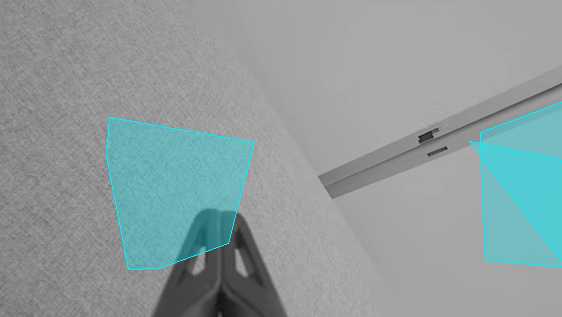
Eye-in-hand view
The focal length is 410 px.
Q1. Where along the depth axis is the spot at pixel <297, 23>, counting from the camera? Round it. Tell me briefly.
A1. Around 0.65 m.

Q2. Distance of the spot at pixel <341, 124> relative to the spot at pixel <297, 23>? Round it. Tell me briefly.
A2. ~0.18 m

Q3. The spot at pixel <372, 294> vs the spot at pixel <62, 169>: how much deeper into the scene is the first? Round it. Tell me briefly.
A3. Estimated 0.29 m.

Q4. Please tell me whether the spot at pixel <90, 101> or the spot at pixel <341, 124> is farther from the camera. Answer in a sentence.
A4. The spot at pixel <341, 124> is the farther one.

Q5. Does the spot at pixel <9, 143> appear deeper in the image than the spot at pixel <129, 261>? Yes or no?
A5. No.

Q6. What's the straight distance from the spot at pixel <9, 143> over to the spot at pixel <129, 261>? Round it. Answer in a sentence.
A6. They're about 0.07 m apart.

